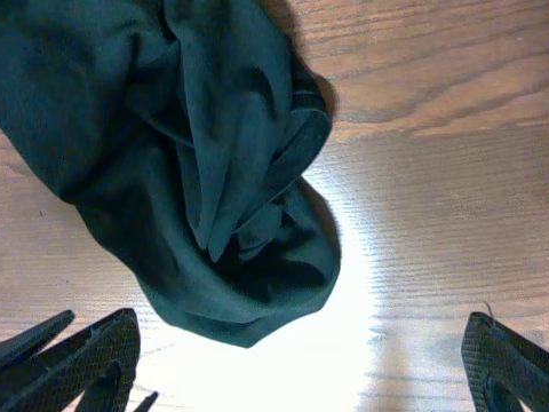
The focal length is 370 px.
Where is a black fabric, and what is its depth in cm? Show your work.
Location: (150, 97)
Edge pixels: (71, 202), (280, 34)
Size in the image = sqrt((280 - 71)**2 + (202 - 34)**2) = 268 px
True size ~ 19.6 cm
Distance from the camera = focal length * true size / size in the image = 370 * 19.6 / 268 = 27.1 cm
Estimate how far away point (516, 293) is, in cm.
31.6
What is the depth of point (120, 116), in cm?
26.5
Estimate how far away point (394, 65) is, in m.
0.271
